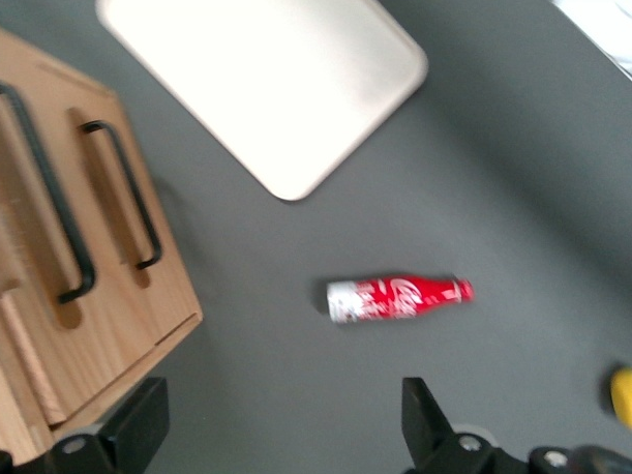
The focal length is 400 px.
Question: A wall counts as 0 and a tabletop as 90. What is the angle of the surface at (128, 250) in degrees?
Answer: 1 deg

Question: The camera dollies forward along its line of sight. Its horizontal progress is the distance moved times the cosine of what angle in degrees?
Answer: 84 deg

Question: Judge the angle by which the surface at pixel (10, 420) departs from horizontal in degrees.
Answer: 2 deg

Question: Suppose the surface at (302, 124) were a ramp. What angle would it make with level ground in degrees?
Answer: 0 deg

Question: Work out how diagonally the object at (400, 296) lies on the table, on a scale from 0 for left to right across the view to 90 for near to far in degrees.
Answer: 6 deg

